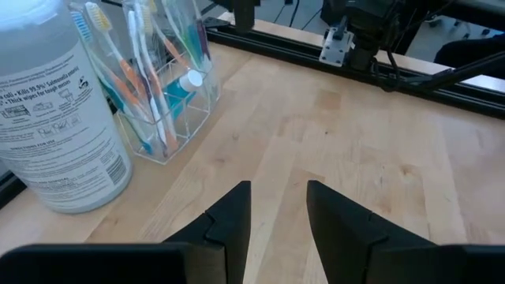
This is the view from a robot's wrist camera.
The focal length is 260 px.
Query: Sideways and up-down adjustment to point the claw at the toothbrush near x=100, y=20? [cm]
Result: 17.5 centimeters to the left, 8.7 centimeters up
Query: How far in the gripper's pointing direction does the toothbrush near x=100, y=20 lie beyond the fingertips? [cm]
Result: about 20.0 centimeters
